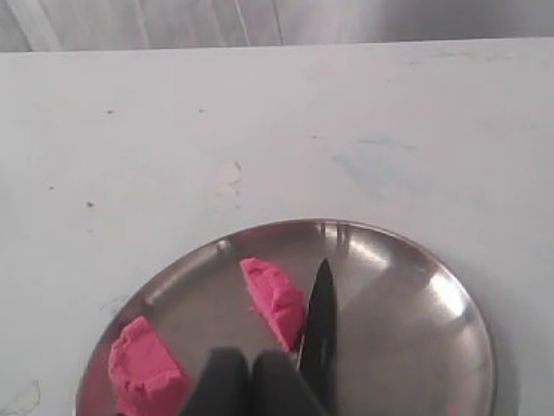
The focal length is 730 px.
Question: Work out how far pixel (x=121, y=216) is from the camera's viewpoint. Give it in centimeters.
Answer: 60.9 cm

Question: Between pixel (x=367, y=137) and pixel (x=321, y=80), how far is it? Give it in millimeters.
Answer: 108 mm

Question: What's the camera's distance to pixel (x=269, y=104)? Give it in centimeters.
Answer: 67.8 cm

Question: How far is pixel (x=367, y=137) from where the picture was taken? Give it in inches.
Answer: 23.6 in

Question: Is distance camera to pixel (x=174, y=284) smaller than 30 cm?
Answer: no

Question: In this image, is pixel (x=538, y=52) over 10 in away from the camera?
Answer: yes

